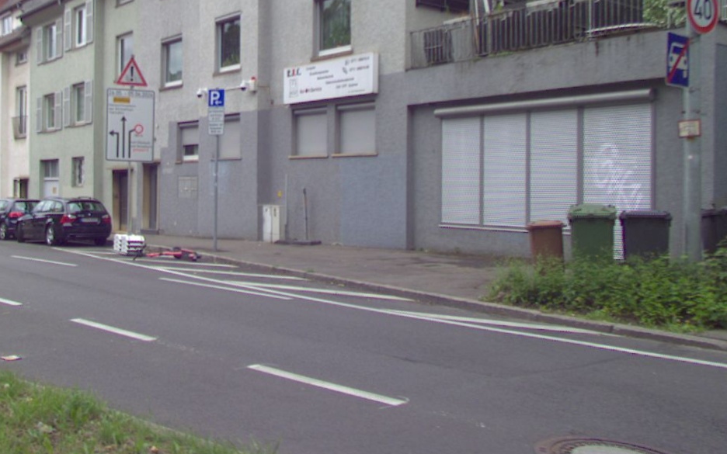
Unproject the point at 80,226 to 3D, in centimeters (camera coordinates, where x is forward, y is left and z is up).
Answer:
(2086, 791, -2)

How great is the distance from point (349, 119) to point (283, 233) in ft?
11.6

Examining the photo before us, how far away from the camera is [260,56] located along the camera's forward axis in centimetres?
2041

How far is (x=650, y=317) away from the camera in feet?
30.8

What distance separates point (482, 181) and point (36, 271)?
30.0ft

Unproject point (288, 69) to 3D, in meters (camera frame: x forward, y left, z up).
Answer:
(20.06, 1.95, 4.00)

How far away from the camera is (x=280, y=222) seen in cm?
2019

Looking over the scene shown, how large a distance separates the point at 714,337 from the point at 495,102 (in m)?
8.12

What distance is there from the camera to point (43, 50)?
105 feet

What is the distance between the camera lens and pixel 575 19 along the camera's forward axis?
1465 centimetres

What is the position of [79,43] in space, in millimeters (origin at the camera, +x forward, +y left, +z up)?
(29122, 11234, 7079)

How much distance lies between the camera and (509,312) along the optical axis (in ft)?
32.6

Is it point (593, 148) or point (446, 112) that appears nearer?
point (593, 148)

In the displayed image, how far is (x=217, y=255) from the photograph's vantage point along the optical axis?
58.9ft

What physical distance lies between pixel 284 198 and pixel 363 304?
9.50m

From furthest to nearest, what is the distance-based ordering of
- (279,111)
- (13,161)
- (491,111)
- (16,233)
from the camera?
1. (13,161)
2. (16,233)
3. (279,111)
4. (491,111)

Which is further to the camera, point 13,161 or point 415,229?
point 13,161

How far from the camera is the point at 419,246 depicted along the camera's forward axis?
17448 millimetres

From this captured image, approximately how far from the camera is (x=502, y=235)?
16.0 meters

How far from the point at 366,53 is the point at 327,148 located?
252 cm

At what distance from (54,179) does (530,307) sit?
26.5m

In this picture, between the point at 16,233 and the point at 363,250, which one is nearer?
the point at 363,250

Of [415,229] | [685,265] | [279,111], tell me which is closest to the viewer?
[685,265]
